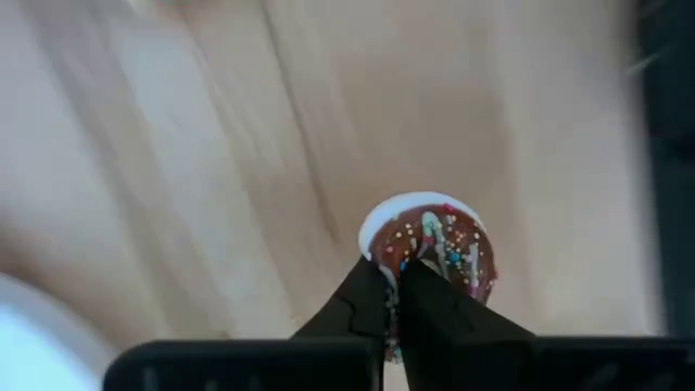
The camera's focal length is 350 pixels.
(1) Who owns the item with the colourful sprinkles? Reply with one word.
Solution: Unknown
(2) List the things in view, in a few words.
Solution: Sprinkled donut-like item, black gripper, pale wood-look surface, whitish rounded object, dark object at the right edge
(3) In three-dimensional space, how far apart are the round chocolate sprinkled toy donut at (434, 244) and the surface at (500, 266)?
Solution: About 2.0 inches apart.
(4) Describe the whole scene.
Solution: A black gripper reaches in from the bottom edge, with its fingers at a round, brown-topped item that has colourful sprinkles and a white edge. Below it is a pale, wood-like surface that looks blurry. Part of a whitish rounded object shows in the lower left corner, and something dark runs along the right edge.
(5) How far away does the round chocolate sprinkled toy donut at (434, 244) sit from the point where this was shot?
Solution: 3.9 inches.
